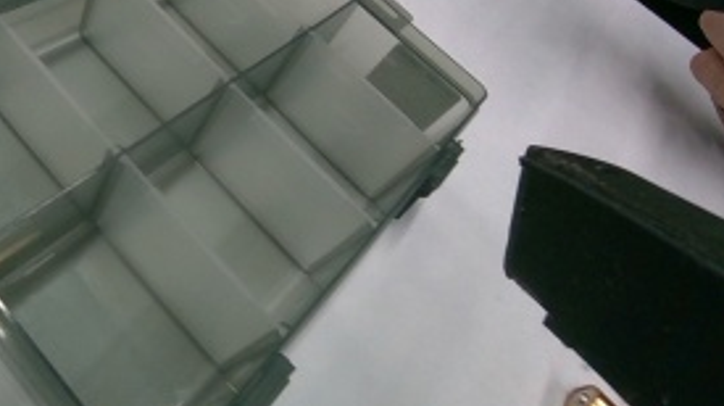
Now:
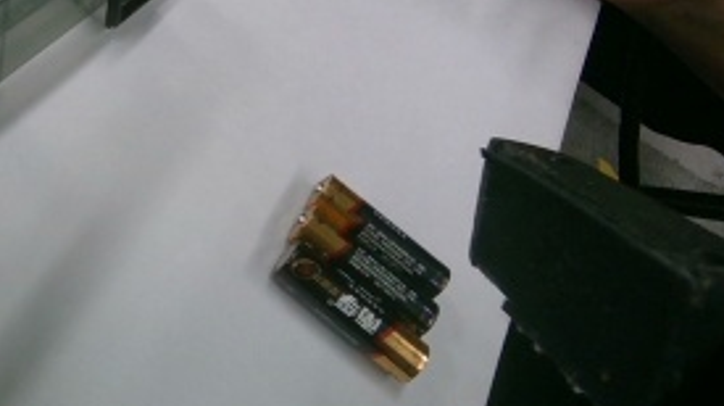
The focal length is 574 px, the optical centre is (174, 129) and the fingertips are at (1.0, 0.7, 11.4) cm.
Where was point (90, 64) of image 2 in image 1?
[373, 251]
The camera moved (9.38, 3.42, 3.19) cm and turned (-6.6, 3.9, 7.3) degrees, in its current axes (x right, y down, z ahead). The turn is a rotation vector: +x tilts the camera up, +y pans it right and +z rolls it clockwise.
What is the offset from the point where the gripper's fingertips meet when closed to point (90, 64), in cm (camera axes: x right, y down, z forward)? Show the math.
In image 1: (373, 251)
Lens distortion: small
Without the rotation = (373, 251) rotated by (6.6, -3.9, -7.3) degrees = (337, 159)
Disparity in x = 337 − 90 = 247 px
Pixels from centre = 337 − 174 = 163 px
Depth = (focal length × move right − pixels from centre × move ahead) / disparity = (574 × 9.38 − 163 × 3.19) / 247 = (5384.12 − 519.97) / 247 = 4864.15 / 247 = 19.7 cm
Right of the camera = (x − centre x) × depth / focal length = (90 − 174) × 19.7 / 574 = -2.9 cm
Down from the camera = (y − centre y) × depth / focal length = (64 − 129) × 19.7 / 574 = -2.2 cm
Offset = (right, down, depth) − fingertips = (-2.9, -2.2, 19.7) − (1.0, 0.7, 11.4) = (-3.9, -2.9, 8.3) cm
Would the fingertips close on that exact spot? no
